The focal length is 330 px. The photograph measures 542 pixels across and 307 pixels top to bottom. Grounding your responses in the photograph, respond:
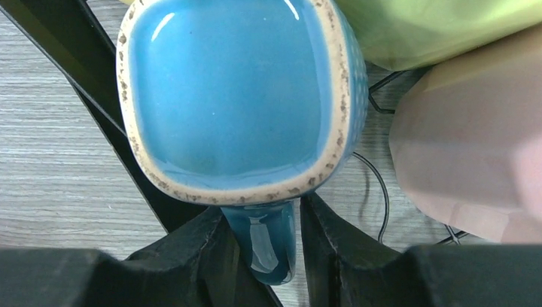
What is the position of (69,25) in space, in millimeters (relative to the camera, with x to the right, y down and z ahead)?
(-94, -60, 153)

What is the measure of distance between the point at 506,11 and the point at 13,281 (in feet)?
0.323

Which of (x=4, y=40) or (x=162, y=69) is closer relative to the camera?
(x=162, y=69)

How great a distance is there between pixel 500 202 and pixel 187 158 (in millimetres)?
80

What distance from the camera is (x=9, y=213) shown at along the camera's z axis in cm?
23.5

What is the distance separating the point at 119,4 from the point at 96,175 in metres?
0.111

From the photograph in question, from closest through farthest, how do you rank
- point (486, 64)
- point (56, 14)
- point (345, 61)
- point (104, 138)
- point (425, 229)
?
point (345, 61)
point (486, 64)
point (56, 14)
point (425, 229)
point (104, 138)

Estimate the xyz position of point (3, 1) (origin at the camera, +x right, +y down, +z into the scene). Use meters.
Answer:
(-0.090, -0.051, 0.111)

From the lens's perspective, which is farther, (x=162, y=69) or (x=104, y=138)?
(x=104, y=138)

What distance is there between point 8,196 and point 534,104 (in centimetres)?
29.8

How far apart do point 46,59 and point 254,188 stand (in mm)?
208

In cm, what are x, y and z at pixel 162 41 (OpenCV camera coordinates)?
(-2.6, -2.7, 7.9)

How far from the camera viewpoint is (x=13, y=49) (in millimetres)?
216

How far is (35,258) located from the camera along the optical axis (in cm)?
3.4

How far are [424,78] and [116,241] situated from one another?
0.711ft

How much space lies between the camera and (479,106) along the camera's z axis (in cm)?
9.2

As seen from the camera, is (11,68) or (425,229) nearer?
(425,229)

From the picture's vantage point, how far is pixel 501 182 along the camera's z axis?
3.12 inches

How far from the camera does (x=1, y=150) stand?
0.228m

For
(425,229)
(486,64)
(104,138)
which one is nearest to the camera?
(486,64)

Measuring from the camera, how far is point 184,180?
3.22 inches

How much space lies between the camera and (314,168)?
78mm

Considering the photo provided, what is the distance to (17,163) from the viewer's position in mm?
228
